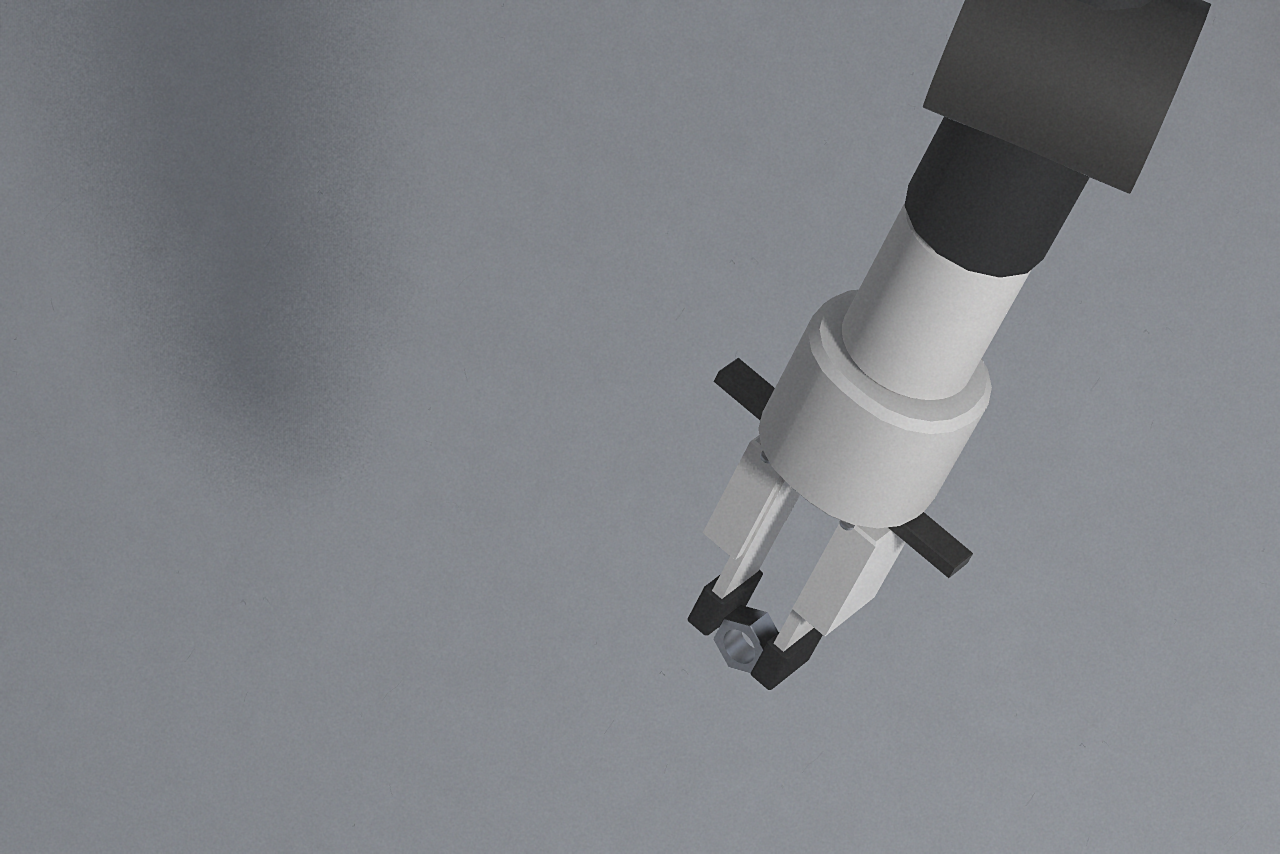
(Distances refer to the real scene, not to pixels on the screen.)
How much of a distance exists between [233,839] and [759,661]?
412mm

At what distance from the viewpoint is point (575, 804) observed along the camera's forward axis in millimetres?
1770

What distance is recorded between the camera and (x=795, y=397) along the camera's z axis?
4.417 feet

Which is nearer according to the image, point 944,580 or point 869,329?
point 869,329

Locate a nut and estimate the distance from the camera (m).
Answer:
[734,639], 1.446 m

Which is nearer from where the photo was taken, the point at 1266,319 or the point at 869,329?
the point at 869,329

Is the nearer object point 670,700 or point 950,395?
point 950,395

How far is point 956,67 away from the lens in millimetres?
1236

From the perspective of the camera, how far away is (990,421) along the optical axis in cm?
179.7

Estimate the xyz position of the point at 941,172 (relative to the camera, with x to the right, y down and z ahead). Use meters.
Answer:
(0.090, -0.076, 1.278)

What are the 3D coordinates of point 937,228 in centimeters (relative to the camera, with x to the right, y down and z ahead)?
(9.0, -6.0, 128.5)

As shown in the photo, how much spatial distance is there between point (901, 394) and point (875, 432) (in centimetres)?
1.4

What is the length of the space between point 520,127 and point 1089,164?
60.1 centimetres

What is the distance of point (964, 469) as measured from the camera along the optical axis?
179.3cm

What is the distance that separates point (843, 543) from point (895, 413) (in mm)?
66

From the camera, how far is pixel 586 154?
5.953ft

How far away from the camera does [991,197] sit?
1.269 meters

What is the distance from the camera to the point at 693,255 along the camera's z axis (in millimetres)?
1808
